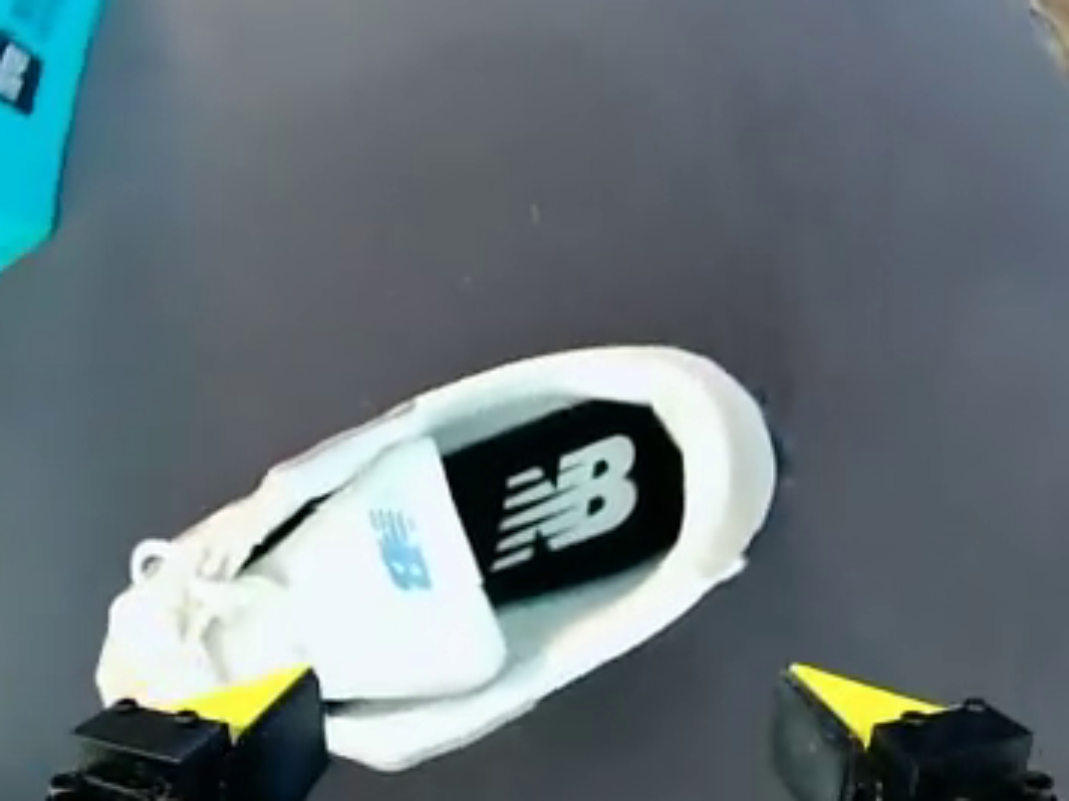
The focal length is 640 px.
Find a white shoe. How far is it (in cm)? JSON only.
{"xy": [519, 525], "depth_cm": 21.3}
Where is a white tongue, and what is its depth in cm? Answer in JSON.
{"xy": [386, 609], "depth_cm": 15.9}
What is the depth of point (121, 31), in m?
0.323
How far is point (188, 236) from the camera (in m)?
0.289
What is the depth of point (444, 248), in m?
0.272
